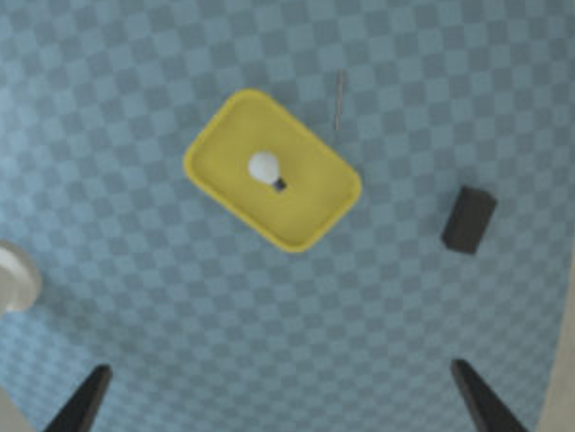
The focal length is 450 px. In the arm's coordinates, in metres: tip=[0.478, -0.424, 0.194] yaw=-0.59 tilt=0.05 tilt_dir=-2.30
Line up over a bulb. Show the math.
Bulb: pixel (266, 171)
Spot straight below the gripper: (279, 125)
Error right in the picture ≈ -0.012 m
Error up in the picture ≈ -0.033 m
Picture right, in the arm's axes = (cos(yaw), sin(yaw)) = (cos(-0.59), sin(-0.59)) = (0.831, -0.556)
Picture up, in the arm's axes = (-sin(yaw), cos(yaw)) = (0.556, 0.831)
Move = error right × picture right + error up × picture up = -0.012 × (0.831, -0.556) + (-0.033) × (0.556, 0.831) = (-0.028, -0.021) m
New position = tip + move = (0.478, -0.424) + (-0.028, -0.021) = (0.450, -0.445) m
Length of the move = √((-0.028)² + (-0.021)²) = 0.035 m
Lined up before the move (within 0.02 m)? 0.035 ≥ 0.02, so no
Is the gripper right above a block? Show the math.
Block: pixel (468, 220)
Spot straight below the gripper: (279, 125)
Error right in the picture ≈ 0.178 m
Error up in the picture ≈ -0.084 m
Picture right, in the arm's axes = (cos(yaw), sin(yaw)) = (cos(-0.59), sin(-0.59)) = (0.831, -0.556)
Picture up, in the arm's axes = (-sin(yaw), cos(yaw)) = (0.556, 0.831)
Move = error right × picture right + error up × picture up = 0.178 × (0.831, -0.556) + (-0.084) × (0.556, 0.831) = (0.101, -0.169) m
New position = tip + move = (0.478, -0.424) + (0.101, -0.169) = (0.579, -0.593) m
Length of the move = √(0.101² + (-0.169)²) = 0.197 m
Lined up (within 0.02 m)? 0.197 ≥ 0.02, so no
